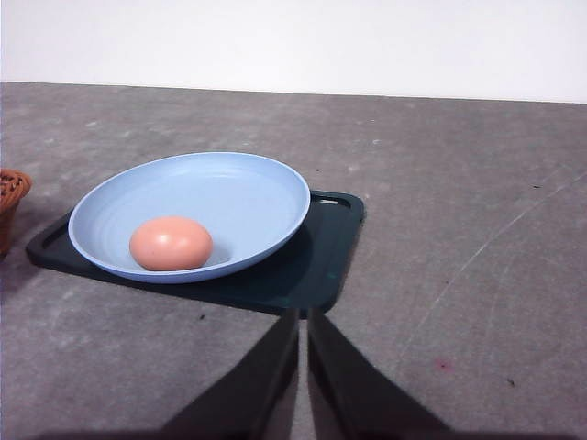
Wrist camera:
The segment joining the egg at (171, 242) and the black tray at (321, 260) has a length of 11 cm.
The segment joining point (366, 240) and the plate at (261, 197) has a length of 11 cm.
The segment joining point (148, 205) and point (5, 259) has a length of 12 cm.
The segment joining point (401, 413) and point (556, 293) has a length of 28 cm.
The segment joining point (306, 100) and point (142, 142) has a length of 27 cm.
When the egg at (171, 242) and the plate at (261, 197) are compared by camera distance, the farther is the plate.
